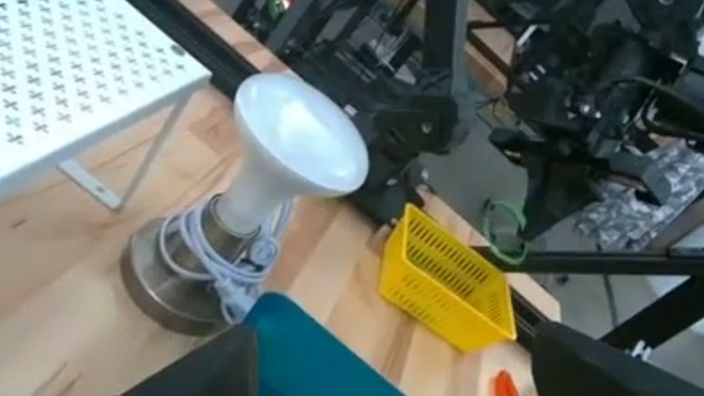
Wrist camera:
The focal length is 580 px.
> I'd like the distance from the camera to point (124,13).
approx. 381 mm
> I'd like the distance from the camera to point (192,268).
approx. 405 mm
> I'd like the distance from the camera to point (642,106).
approx. 527 mm
